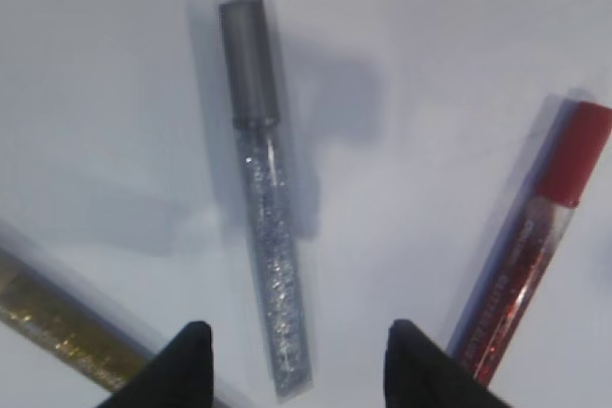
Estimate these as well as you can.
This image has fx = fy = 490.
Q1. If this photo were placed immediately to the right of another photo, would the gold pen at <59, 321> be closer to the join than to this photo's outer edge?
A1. yes

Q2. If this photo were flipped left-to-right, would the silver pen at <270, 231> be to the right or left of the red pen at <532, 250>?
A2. right

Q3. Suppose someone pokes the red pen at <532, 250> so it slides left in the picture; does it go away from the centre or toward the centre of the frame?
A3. toward the centre

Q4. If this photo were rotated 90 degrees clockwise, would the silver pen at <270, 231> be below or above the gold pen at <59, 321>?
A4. below

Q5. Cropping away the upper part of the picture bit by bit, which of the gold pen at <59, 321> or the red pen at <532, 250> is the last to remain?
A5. the gold pen

